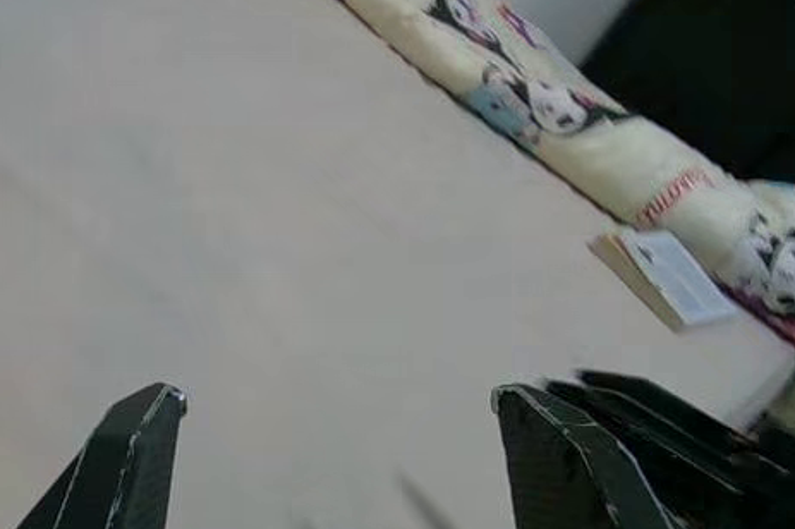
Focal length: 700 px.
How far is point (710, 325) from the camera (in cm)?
78.6
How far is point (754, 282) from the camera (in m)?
0.860
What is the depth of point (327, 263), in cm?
47.6
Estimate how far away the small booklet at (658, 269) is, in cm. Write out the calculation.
Physical size ≈ 14.2 cm
Edges: (620, 231), (712, 323)
Size in the image = √((712 - 620)² + (323 - 231)²) = 130 px
Depth = focal length × physical size / size in the image = 700 × 14.2 / 130 = 76.5 cm
